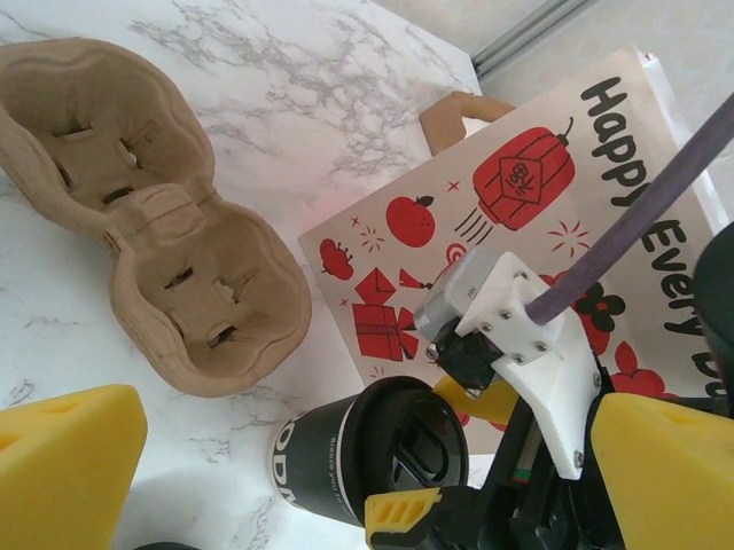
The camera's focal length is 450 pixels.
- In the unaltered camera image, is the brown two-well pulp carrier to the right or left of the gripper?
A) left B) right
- A)
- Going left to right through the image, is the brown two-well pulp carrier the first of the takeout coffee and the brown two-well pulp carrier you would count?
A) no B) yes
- B)
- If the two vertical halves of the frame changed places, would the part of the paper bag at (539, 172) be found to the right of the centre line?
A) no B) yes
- A)
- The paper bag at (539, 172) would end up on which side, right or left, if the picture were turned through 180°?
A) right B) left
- B)
